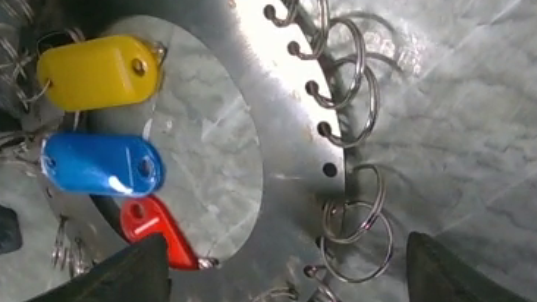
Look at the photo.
(1) If this photo were flipped upside down, would the red tag @ (143,217) appear below the blue tag @ (94,163)? Answer in JSON.
Solution: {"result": "no"}
(2) Which way should the camera turn, left or right, for the yellow-headed key @ (113,71) to leave the frame before whatever is at the centre of the current view does? Answer in JSON.
Solution: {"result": "right"}
